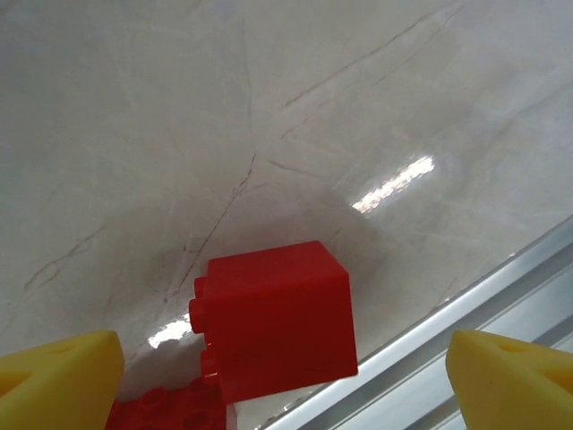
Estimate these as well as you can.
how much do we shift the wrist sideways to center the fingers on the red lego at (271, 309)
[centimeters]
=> left 0.3 cm
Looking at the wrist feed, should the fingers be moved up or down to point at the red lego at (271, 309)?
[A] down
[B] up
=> [B]
